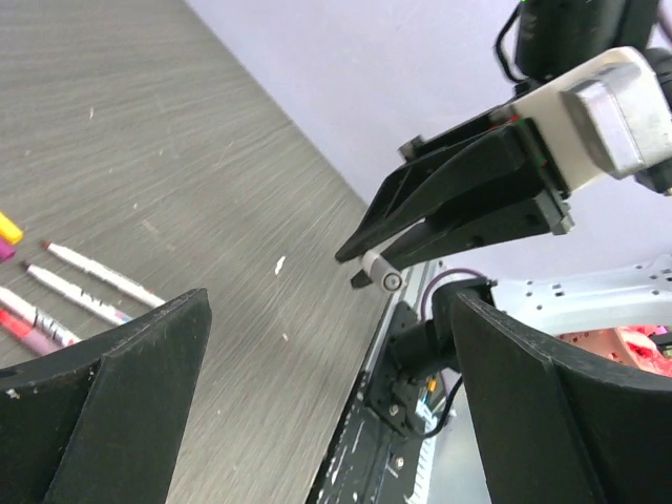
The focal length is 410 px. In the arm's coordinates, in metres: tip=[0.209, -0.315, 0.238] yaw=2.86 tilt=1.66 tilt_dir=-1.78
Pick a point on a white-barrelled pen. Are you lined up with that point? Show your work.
White-barrelled pen: pixel (66, 254)
Going straight down, the gripper lands at: (111, 467)
Gap right in the picture ≈ -0.090 m
Gap up in the picture ≈ 0.129 m
Picture right, in the arm's axes = (cos(yaw), sin(yaw)) = (cos(2.86), sin(2.86)) = (-0.961, 0.278)
Picture up, in the arm's axes = (-sin(yaw), cos(yaw)) = (-0.278, -0.961)
Move = gap right · picture right + gap up · picture up = -0.090 · (-0.961, 0.278) + 0.129 · (-0.278, -0.961) = (0.051, -0.149) m
Goal = tip + move = (0.209, -0.315) + (0.051, -0.149) = (0.260, -0.464) m
Distance to move = √(0.051² + (-0.149)²) = 0.157 m
Lined up (within 0.02 m)? 0.157 ≥ 0.02, so no
